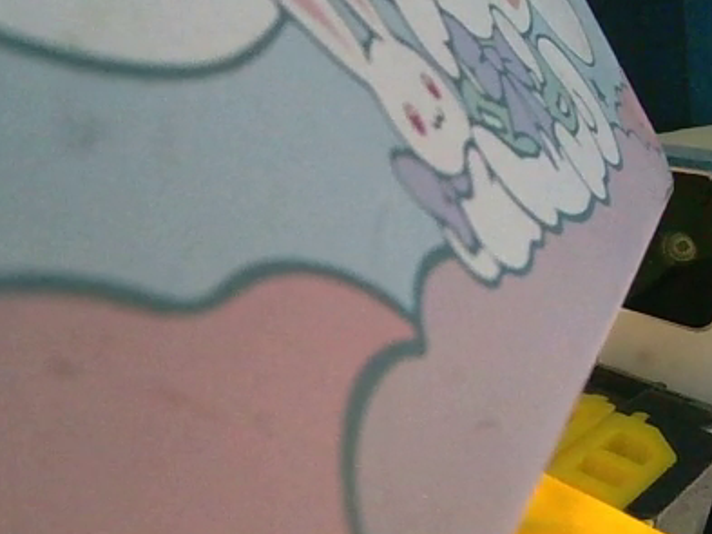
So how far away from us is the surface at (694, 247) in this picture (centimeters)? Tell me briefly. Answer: Looking through the camera, the surface at (694, 247) is about 16.9 centimeters away.
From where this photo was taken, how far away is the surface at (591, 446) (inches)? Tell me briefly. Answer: Seen from the camera, the surface at (591, 446) lies at a depth of 6.2 inches.
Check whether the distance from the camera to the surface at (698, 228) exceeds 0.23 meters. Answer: No.
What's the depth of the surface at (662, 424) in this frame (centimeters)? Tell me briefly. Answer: In camera coordinates, the surface at (662, 424) has a depth of 16.5 centimeters.
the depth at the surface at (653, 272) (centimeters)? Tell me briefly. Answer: The z-distance from the camera to the surface at (653, 272) is 18.0 centimeters.
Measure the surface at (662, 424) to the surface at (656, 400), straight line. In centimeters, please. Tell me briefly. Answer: Straight-line distance, the surface at (662, 424) to the surface at (656, 400): 1.2 centimeters.
